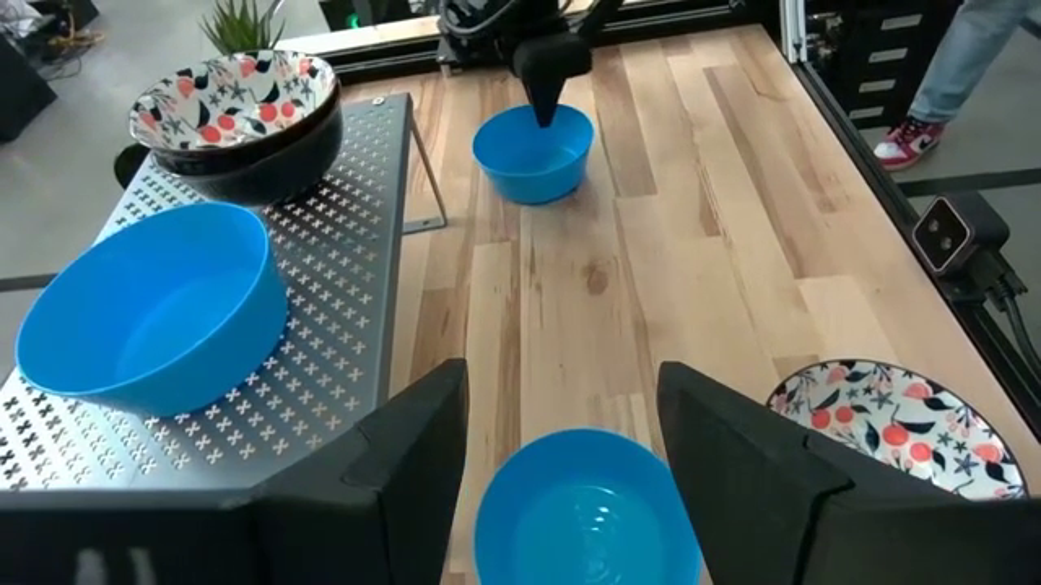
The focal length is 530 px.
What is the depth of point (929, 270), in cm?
40.3
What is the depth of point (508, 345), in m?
0.420
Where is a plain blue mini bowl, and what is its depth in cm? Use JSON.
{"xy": [529, 156], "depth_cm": 57.0}
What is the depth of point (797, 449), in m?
0.069
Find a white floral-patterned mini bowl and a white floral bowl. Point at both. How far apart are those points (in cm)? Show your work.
White floral-patterned mini bowl: pixel (866, 400), depth ≈ 32.6 cm
White floral bowl: pixel (239, 96), depth ≈ 35.8 cm
Gap in the image plane ≈ 45.6 cm
Depth gap = 35.8 - 32.6 = 3.2 cm
Total distance = √(gap in the image plane² + depth gap²) = √(45.6² + 3.2²) = 45.7 cm
